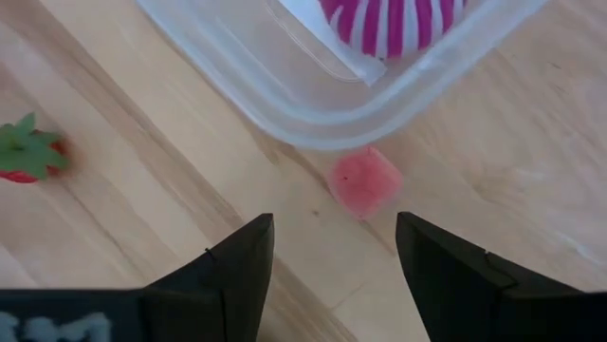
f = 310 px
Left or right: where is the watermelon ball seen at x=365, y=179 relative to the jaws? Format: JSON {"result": "right"}
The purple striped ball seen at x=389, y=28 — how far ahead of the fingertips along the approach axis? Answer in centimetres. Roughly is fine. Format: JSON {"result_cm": 3}
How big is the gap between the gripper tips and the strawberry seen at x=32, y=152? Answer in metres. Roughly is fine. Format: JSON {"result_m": 0.17}
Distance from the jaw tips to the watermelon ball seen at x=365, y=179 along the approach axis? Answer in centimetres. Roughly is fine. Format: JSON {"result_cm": 3}
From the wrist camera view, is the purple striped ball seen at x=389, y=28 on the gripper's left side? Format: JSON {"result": false}
